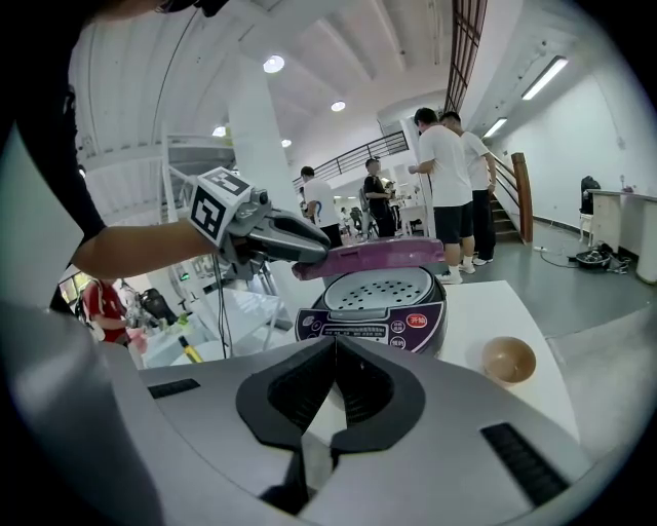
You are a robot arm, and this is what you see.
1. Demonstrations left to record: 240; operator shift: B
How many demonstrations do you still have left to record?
There are 240 demonstrations left to record.
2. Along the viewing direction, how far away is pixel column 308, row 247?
19.3 cm
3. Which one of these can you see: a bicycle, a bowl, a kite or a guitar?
Bowl
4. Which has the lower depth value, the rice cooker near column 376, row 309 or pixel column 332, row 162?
the rice cooker near column 376, row 309
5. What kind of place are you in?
You are in a large indoor room with white walls and a high ceiling.
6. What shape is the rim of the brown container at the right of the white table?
Its rim is round.
